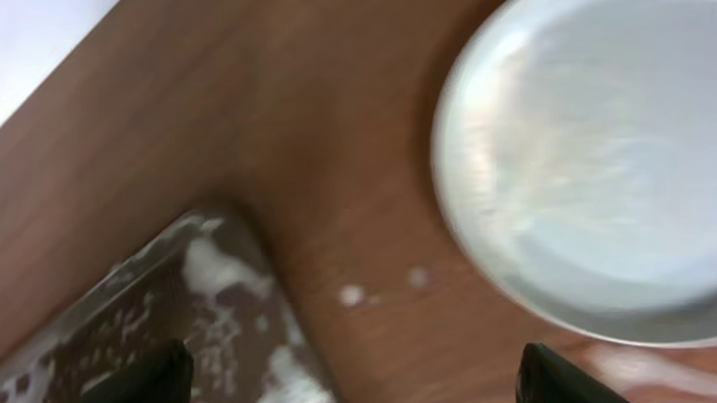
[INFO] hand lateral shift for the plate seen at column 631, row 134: right: 14 cm
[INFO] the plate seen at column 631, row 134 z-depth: 24 cm
